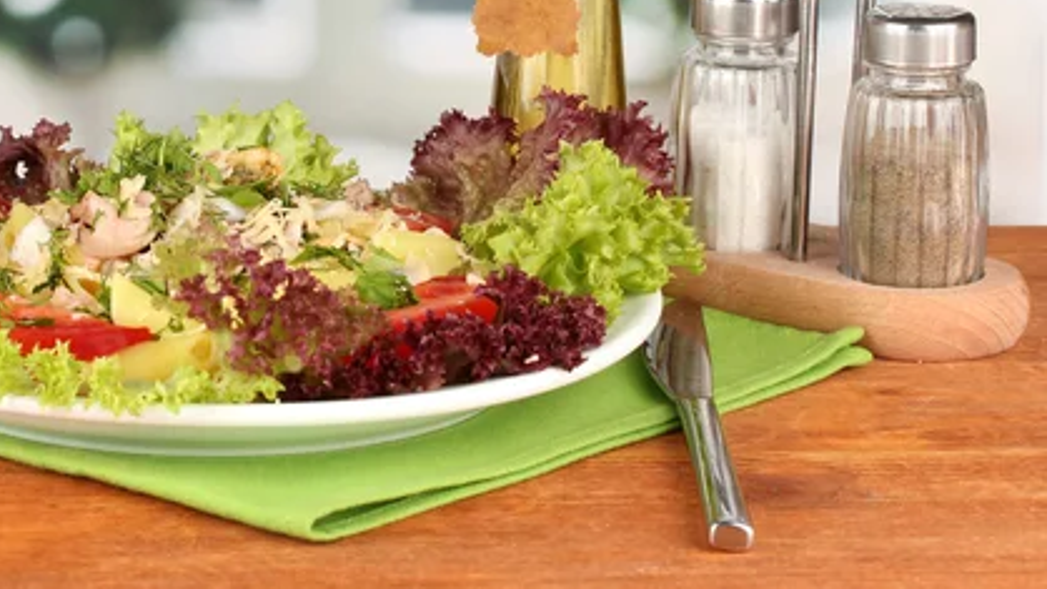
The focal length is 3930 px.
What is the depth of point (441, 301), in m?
1.116
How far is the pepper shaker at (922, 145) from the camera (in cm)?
120.2
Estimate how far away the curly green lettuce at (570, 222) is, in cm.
116.1
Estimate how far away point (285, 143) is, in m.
1.291
